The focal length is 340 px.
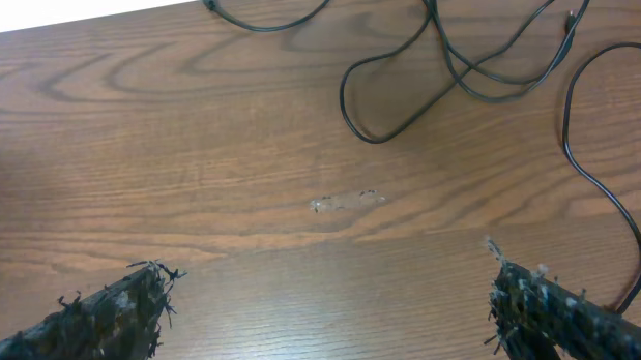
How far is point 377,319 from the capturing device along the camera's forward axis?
13.47 inches

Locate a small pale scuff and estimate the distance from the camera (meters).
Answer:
(343, 202), 0.374 meters

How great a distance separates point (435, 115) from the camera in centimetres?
38.9

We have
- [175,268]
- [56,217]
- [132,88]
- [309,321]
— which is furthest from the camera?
[132,88]

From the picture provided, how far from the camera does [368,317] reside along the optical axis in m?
0.343

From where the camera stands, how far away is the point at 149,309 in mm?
90

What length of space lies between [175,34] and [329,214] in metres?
0.324

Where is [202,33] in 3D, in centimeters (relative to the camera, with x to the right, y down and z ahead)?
(-15.9, -19.7, 44.7)

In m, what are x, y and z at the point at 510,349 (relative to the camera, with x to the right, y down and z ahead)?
(0.048, 0.043, 0.085)

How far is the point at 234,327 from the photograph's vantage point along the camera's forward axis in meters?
0.352

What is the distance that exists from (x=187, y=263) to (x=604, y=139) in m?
0.479

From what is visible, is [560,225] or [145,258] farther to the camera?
[145,258]

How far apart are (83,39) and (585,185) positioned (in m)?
0.656

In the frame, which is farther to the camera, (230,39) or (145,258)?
(230,39)

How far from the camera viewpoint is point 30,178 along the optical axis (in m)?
0.417

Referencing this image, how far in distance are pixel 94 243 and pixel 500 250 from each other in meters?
0.452

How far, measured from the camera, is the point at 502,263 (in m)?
0.344

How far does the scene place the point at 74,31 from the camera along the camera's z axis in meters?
0.467
